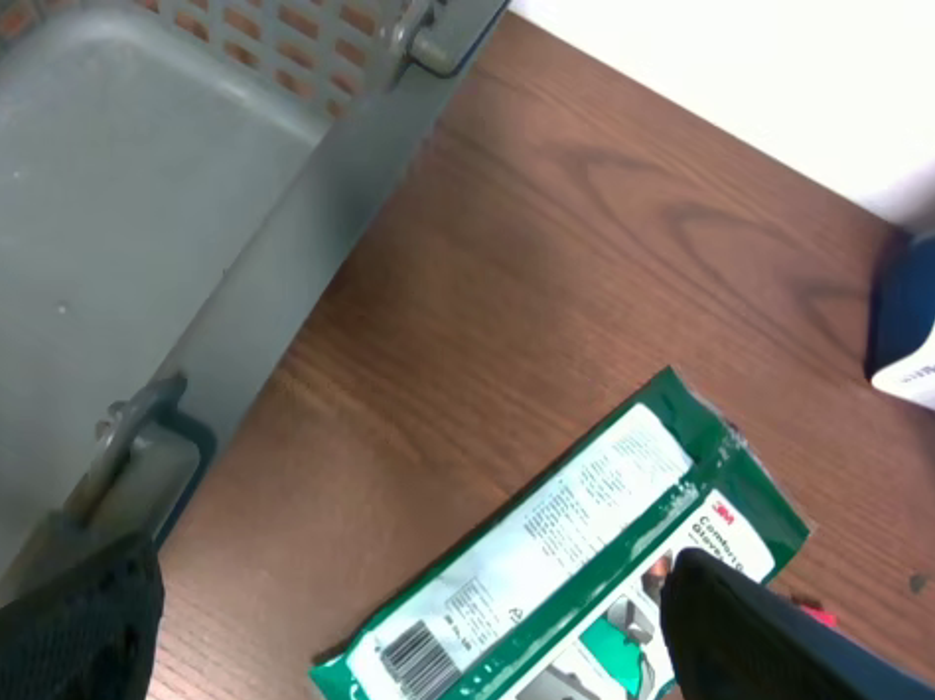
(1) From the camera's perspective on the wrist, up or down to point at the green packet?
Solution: down
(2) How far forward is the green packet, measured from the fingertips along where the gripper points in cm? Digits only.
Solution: 18.2
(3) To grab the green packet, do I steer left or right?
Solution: right
